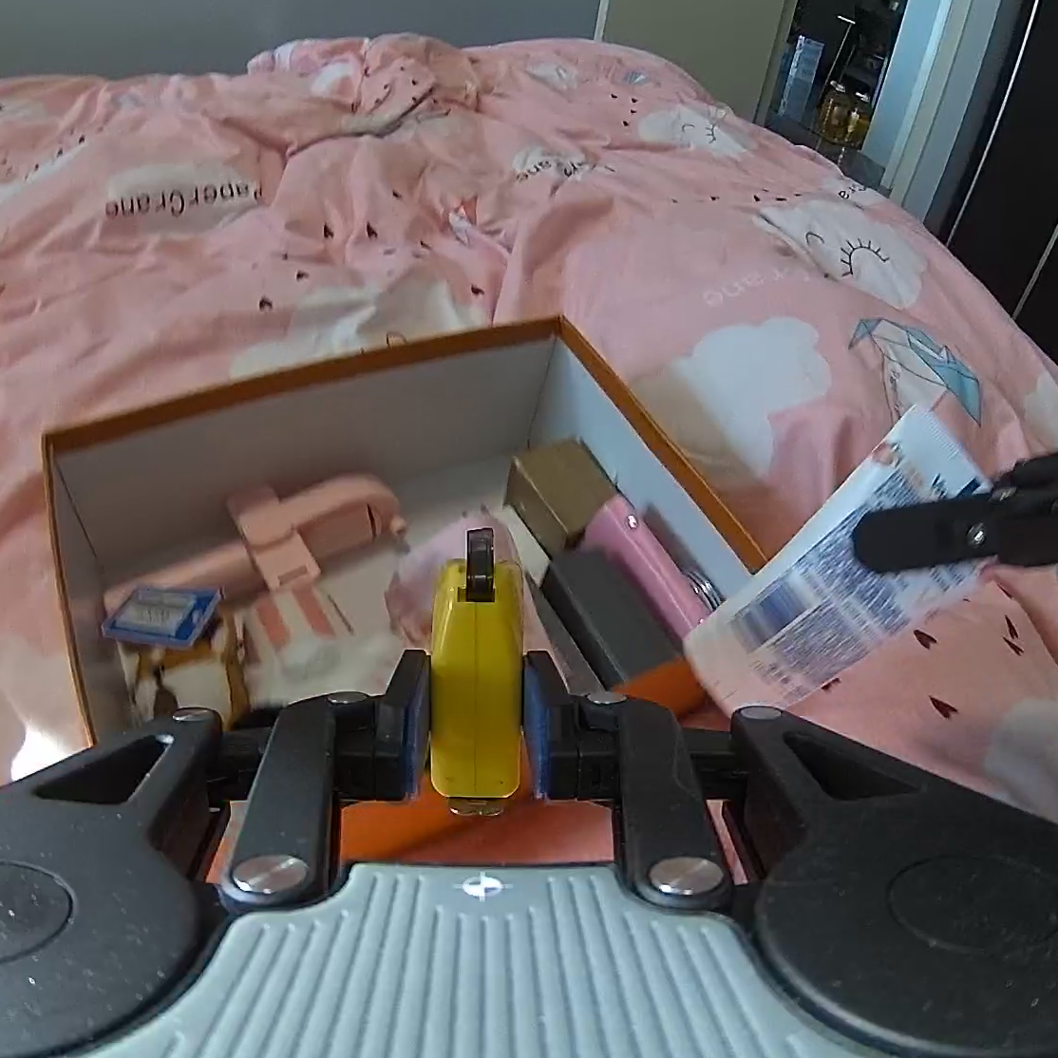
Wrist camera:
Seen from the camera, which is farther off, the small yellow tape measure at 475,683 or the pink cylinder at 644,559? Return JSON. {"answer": "pink cylinder"}
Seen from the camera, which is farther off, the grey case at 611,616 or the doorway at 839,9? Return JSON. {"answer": "doorway"}
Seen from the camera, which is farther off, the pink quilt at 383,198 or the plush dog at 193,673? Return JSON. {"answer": "pink quilt"}
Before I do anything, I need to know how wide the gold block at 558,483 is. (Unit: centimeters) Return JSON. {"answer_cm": 5.6}
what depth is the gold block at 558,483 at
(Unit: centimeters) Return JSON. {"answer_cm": 40.0}
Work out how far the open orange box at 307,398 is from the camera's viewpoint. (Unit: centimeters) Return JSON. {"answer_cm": 36.3}
